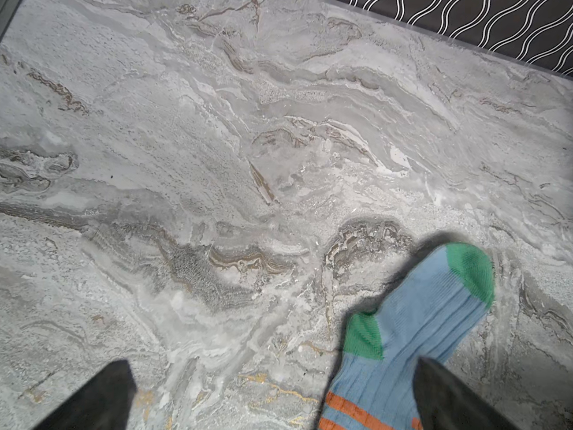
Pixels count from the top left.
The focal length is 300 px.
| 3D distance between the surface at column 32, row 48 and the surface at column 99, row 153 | 13.4 cm. |
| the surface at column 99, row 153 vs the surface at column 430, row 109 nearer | The surface at column 99, row 153. |
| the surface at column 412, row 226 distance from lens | 36.1 cm. |
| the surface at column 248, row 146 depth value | 33.4 cm. |
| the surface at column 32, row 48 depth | 30.0 cm. |
